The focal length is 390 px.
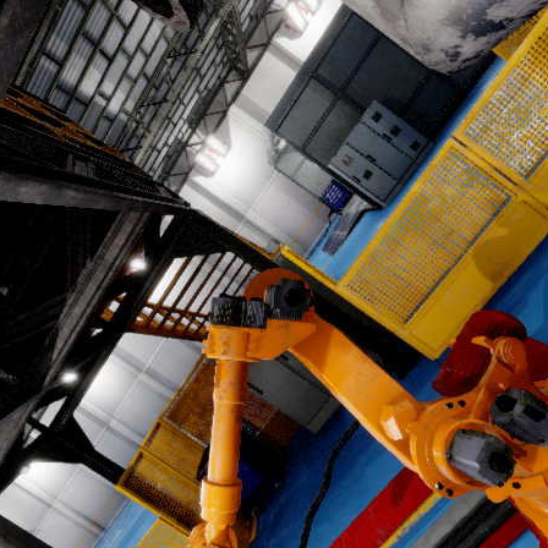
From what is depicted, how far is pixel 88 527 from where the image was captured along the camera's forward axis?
81.6 ft

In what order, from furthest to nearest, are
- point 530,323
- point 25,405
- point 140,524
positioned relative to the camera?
1. point 140,524
2. point 530,323
3. point 25,405

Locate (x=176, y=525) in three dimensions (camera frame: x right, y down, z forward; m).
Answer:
(-1.39, 3.58, 5.13)

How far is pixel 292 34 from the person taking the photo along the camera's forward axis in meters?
21.6

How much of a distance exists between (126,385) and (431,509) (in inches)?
937

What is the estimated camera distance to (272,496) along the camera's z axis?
6.14 metres

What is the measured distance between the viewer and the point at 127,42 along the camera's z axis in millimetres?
12082

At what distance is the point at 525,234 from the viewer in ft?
15.3

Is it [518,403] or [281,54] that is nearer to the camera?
[518,403]

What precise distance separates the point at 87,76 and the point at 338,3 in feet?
50.5

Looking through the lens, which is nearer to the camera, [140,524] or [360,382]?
[360,382]

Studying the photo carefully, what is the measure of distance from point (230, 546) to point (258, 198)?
847 inches

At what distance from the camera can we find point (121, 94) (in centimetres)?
1339

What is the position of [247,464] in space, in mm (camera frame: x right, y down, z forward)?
(-430, 3043, 5940)

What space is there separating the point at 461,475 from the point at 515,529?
1081 mm

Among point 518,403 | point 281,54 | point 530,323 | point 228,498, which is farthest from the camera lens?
point 281,54

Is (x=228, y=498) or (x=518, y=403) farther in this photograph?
(x=518, y=403)

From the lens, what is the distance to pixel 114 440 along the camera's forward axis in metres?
24.3

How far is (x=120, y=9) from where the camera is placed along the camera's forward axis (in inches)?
431

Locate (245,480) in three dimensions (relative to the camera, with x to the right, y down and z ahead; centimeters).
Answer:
(-47, 333, 598)

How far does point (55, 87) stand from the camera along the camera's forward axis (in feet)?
33.2

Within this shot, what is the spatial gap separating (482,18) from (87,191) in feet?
5.67

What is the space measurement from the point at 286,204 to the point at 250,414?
16.8 metres
